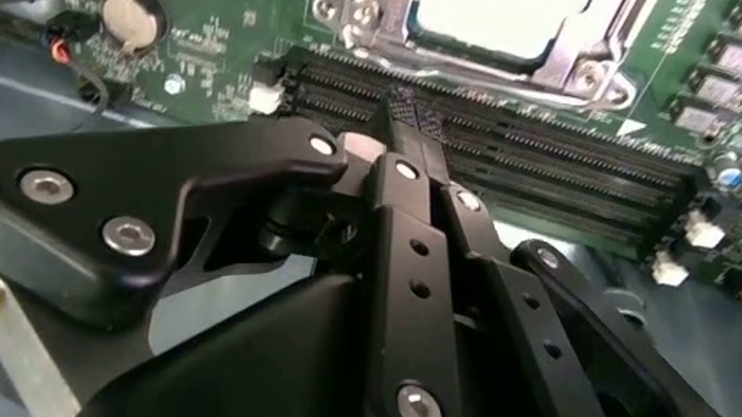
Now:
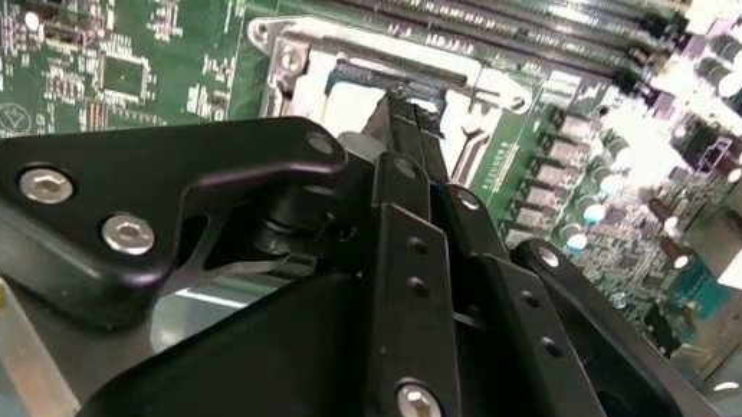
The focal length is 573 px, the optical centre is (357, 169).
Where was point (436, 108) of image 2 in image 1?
out of view
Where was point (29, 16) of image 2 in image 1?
out of view
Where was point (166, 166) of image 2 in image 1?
on the gripper
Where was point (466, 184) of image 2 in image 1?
[630, 38]
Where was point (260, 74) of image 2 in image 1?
out of view
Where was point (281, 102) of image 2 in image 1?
out of view
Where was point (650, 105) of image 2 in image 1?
out of view
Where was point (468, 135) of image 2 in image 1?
out of view
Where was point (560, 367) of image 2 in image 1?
on the gripper
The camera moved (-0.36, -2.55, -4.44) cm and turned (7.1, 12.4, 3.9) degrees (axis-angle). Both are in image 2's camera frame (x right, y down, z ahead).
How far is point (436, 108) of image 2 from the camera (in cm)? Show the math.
In image 1: out of view, so can't triangulate
Depth by eye ≈ 20.3 cm
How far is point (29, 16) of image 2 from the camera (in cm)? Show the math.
In image 1: out of view, so can't triangulate
Depth by eye ≈ 18.2 cm
